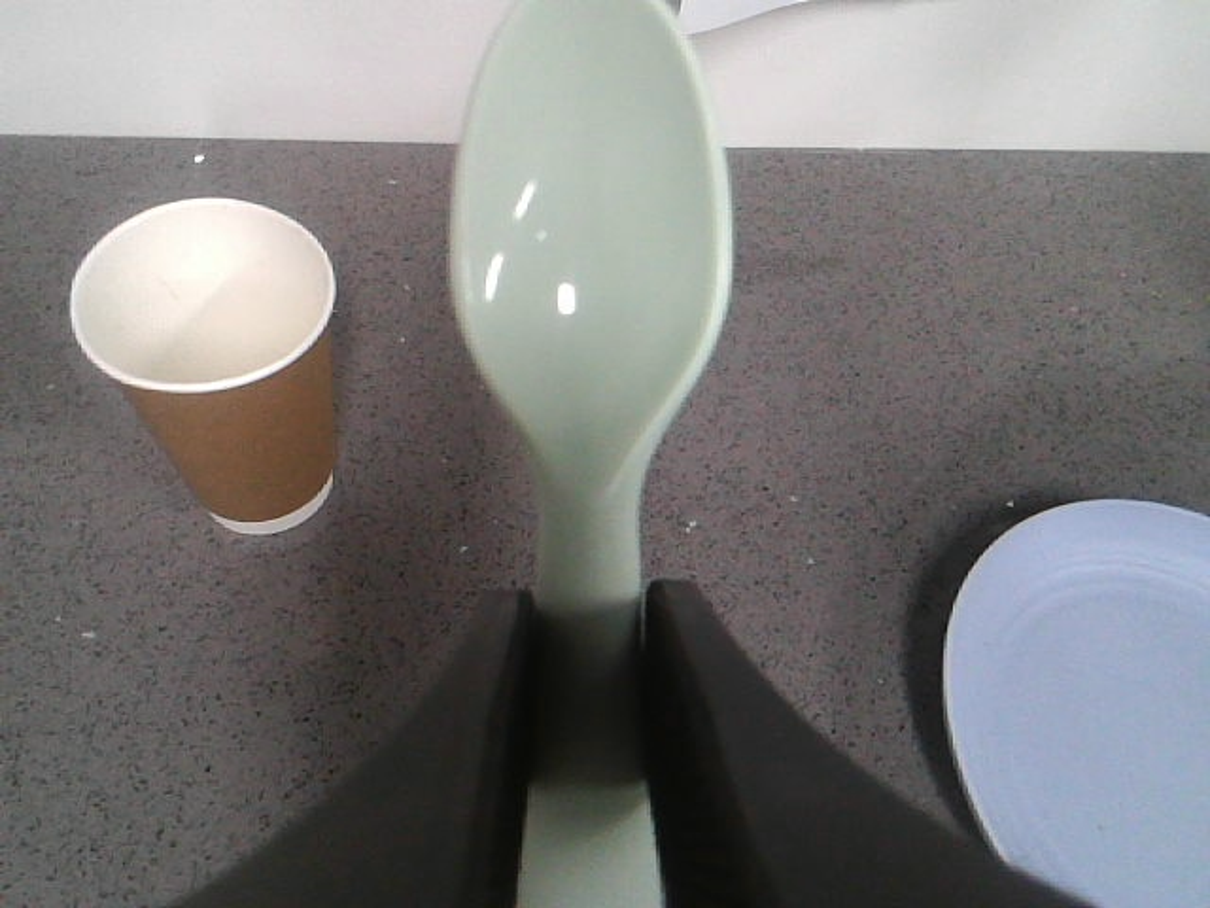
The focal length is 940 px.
approx. length of the cup near (203,297) (cm) = 12.8
breadth of the cup near (203,297) (cm) = 8.2
less depth (the cup near (203,297) vs the spoon near (590,222)) = spoon
